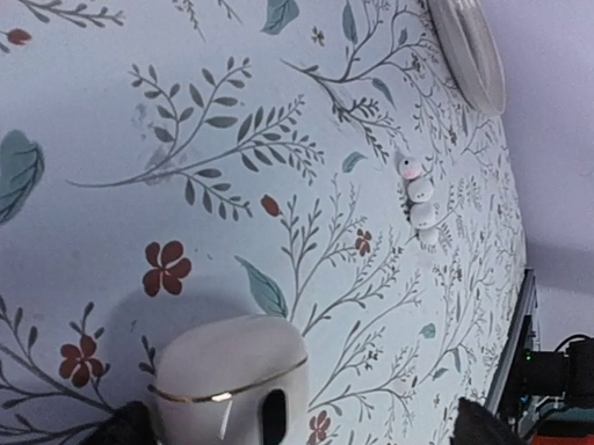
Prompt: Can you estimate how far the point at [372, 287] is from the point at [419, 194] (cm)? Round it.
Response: Roughly 6 cm.

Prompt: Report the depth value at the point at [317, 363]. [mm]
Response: It's roughly 153 mm from the lens.

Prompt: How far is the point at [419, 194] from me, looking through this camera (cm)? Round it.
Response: Depth: 22 cm.

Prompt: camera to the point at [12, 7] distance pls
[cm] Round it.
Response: It's 8 cm away.

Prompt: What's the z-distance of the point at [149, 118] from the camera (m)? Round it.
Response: It's roughly 0.11 m from the lens.

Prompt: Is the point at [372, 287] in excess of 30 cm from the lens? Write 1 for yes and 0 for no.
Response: 0

